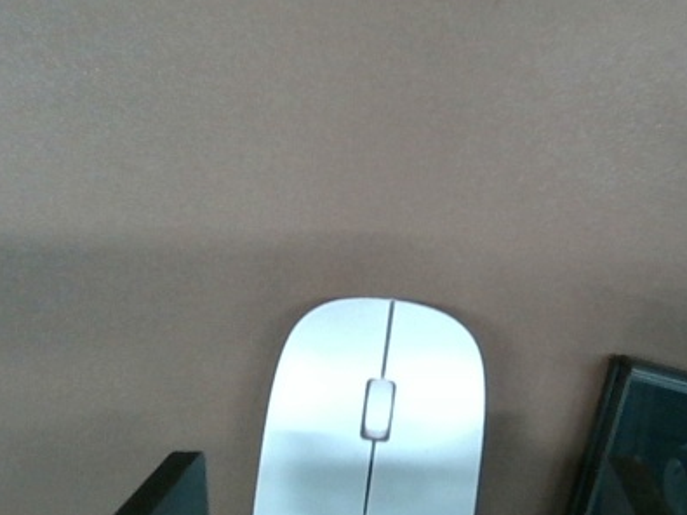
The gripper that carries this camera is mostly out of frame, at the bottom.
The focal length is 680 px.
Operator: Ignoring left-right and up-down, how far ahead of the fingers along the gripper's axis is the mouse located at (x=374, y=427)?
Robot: Approximately 0.7 centimetres.
